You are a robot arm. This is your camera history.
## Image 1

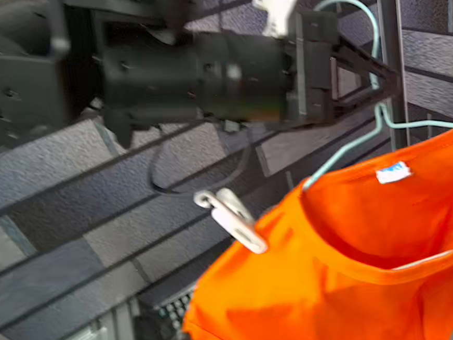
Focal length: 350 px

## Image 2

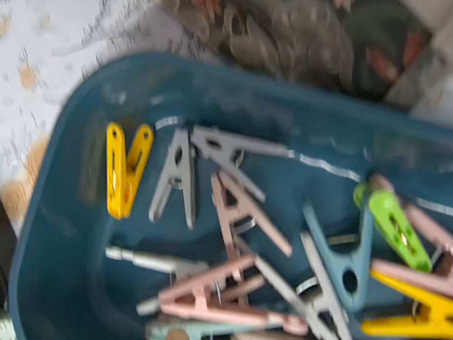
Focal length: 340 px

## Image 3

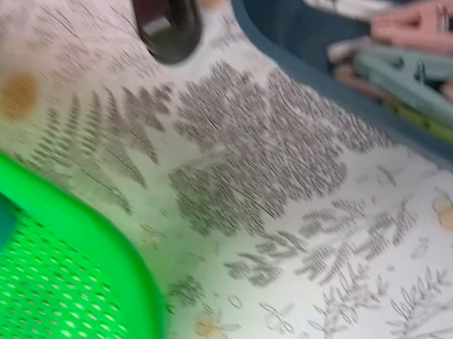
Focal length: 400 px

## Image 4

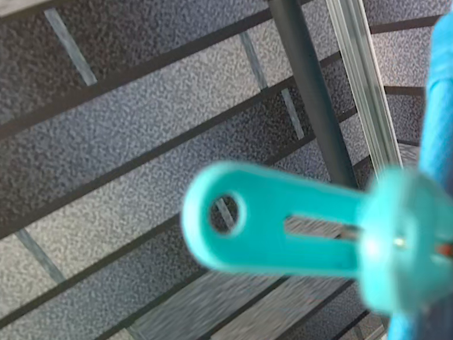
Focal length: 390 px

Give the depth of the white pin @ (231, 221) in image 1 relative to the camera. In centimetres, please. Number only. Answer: 29.8
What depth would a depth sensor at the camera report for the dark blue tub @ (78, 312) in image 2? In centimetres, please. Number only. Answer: 19.3
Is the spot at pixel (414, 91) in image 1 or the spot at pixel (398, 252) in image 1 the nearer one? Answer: spot at pixel (398, 252) in image 1
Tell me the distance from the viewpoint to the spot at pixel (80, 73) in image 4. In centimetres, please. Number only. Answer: 48.9
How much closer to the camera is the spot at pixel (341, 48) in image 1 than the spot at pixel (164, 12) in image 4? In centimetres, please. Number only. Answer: 27.6
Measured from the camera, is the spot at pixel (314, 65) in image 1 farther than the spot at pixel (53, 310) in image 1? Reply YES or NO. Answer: NO.
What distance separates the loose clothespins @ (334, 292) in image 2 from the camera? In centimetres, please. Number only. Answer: 18.5
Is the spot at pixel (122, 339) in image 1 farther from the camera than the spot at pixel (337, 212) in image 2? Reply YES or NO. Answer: YES.
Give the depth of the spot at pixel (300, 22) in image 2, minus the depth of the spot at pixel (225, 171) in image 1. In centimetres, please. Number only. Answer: -59.2
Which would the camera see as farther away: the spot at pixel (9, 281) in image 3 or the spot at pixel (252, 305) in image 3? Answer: spot at pixel (9, 281) in image 3
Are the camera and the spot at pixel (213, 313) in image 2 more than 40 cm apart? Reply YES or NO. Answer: NO.
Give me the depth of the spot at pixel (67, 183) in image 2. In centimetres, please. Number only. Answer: 17.5
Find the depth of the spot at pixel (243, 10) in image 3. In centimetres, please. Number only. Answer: 19.8
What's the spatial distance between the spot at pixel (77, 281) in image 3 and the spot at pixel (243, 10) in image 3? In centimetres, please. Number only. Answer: 19.5
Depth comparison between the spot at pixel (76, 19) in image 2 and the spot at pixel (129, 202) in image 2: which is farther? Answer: spot at pixel (76, 19) in image 2
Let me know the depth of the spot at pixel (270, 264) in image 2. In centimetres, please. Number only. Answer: 20.3
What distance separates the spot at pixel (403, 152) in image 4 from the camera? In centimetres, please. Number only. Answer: 60.4
